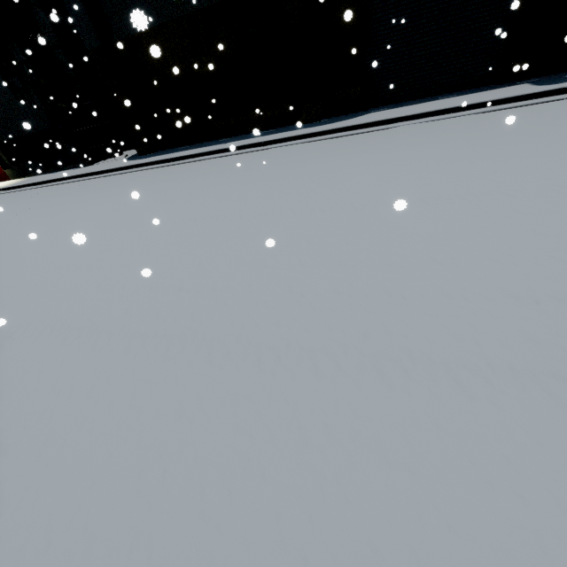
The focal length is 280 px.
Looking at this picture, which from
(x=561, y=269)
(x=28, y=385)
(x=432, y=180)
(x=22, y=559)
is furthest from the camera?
(x=432, y=180)

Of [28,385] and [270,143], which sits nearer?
[28,385]

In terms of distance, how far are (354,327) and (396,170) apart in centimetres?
518

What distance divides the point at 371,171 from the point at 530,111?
5623 mm

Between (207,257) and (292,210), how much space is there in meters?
2.17

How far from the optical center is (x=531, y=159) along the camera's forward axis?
5.71m

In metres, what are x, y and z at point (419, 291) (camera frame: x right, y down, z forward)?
(1.65, 0.09, 3.45)

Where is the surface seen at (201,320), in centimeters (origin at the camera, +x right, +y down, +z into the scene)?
(-113, 51, 391)

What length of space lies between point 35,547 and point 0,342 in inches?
147

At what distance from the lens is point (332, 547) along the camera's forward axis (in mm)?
1820

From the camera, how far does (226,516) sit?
2070 millimetres

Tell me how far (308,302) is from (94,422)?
270 cm

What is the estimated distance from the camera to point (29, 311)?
517 centimetres

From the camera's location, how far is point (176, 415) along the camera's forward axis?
2803mm

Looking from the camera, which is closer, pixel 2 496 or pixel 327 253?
pixel 2 496

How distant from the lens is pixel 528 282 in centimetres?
321

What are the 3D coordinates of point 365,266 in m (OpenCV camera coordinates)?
(1.18, -0.25, 4.07)

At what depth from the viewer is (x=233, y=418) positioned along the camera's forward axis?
265 cm

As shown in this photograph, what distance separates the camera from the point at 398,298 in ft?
11.4

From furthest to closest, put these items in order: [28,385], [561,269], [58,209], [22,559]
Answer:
[58,209], [28,385], [561,269], [22,559]

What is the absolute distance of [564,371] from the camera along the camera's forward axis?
237cm

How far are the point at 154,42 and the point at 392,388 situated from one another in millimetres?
17836

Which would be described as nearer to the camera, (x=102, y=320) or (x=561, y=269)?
(x=561, y=269)
